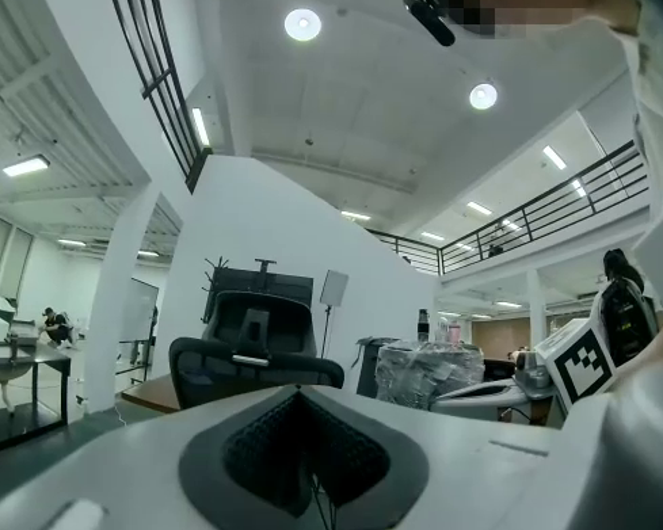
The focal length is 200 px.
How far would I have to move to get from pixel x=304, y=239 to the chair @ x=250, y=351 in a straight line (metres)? 2.36 m
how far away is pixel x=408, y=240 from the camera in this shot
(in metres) 5.40 m
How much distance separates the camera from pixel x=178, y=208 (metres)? 2.11 m
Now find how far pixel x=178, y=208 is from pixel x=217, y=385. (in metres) 2.55 m
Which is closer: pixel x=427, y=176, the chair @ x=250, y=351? the chair @ x=250, y=351
